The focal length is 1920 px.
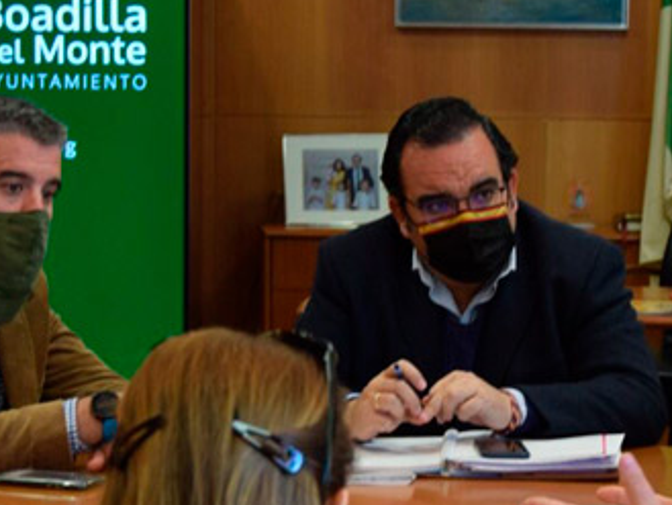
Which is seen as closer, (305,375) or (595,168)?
(305,375)

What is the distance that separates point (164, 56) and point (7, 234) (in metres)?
3.66

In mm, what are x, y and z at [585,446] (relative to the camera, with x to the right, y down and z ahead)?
(417, 325, 3206)

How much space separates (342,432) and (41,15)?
18.1 ft

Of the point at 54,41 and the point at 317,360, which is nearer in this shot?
the point at 317,360

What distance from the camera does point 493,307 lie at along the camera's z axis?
11.9 feet

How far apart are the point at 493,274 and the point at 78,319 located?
141 inches

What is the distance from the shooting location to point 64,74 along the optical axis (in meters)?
6.92

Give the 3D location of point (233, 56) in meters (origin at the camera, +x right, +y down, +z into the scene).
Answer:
(-0.41, -0.78, 7.64)

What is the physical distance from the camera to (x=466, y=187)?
3.52 metres

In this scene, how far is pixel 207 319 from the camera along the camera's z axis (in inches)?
311

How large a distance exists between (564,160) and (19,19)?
2.20m

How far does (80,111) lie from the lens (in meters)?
6.95

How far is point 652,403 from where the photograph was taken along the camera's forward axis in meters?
3.53

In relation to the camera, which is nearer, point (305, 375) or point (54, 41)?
point (305, 375)

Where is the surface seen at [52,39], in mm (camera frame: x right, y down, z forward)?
(-1024, -766, 6938)

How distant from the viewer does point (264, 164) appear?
301 inches

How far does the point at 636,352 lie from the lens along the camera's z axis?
11.7 feet

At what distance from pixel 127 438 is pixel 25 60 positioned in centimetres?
557

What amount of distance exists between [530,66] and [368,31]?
0.65m

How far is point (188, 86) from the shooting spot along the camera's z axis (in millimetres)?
6912
